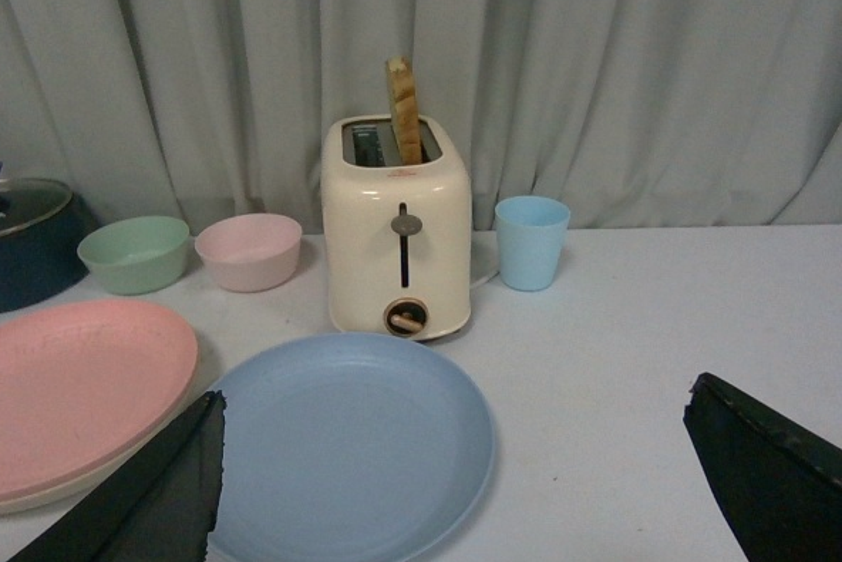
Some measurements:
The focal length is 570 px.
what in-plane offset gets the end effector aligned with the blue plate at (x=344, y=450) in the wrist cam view Left: 4.0 cm, down: 25.8 cm.
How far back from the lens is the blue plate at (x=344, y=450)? About 41.9 cm.
